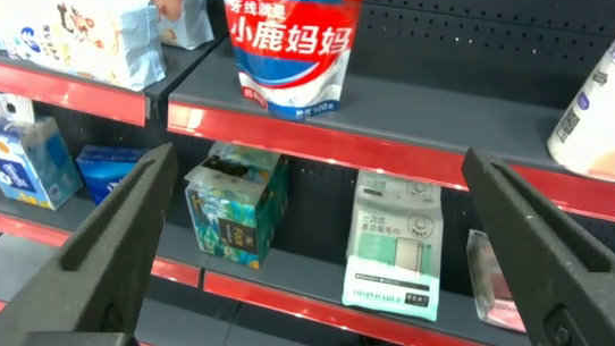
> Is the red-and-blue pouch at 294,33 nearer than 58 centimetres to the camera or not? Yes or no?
Yes.
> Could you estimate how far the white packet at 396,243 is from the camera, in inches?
From the lens, the white packet at 396,243 is about 27.4 inches away.
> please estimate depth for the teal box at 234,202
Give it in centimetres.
The depth of the teal box at 234,202 is 60.8 centimetres.
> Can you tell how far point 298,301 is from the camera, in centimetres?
The z-distance from the camera to point 298,301 is 68.1 centimetres.
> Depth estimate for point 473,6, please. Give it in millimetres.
Point 473,6 is at a depth of 582 millimetres.
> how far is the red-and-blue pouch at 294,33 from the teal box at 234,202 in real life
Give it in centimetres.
The distance of the teal box at 234,202 from the red-and-blue pouch at 294,33 is about 31.1 centimetres.
